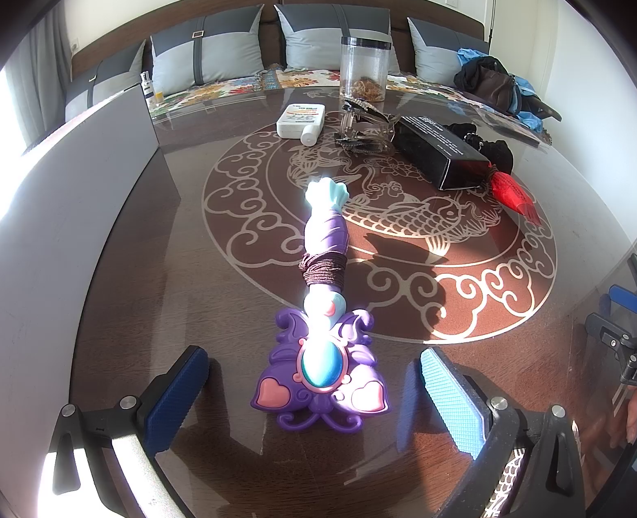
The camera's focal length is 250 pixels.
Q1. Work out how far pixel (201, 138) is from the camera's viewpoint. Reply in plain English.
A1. Close to 267 mm.

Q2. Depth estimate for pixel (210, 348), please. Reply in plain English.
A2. I'd say 112 mm.

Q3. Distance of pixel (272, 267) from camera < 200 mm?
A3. yes

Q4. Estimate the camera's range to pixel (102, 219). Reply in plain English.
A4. It's about 152 mm away.

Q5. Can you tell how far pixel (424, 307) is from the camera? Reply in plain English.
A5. Around 128 mm.

